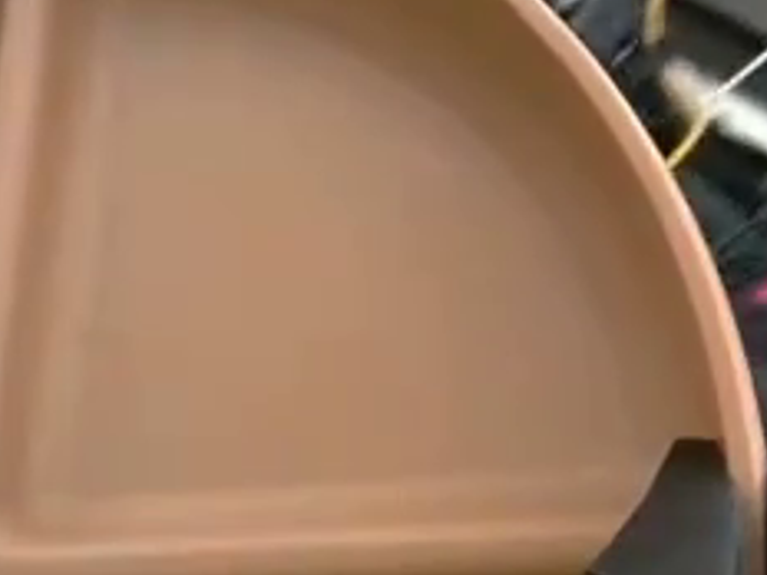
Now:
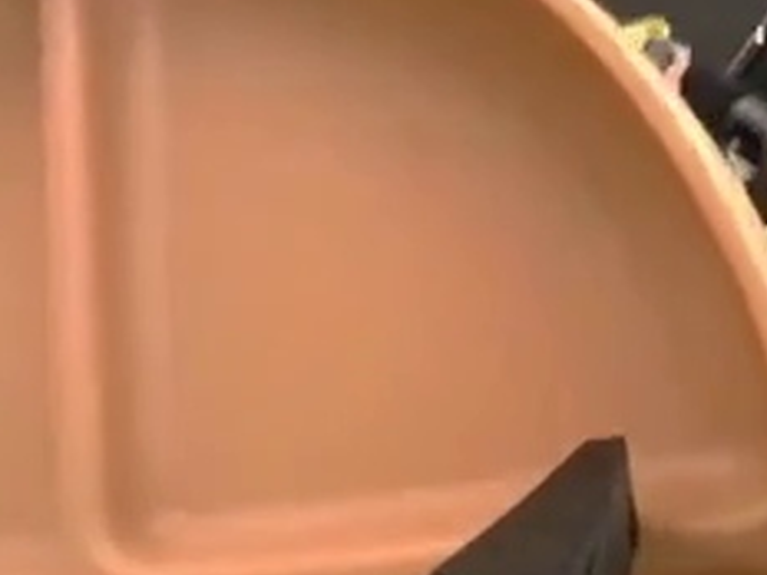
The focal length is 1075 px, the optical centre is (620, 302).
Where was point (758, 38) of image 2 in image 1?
hidden
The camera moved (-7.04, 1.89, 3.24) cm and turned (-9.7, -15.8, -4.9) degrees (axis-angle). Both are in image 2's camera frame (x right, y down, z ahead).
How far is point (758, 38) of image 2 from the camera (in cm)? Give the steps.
Same point in image 1: hidden, so can't triangulate
Depth by eye ≈ 325.1 cm
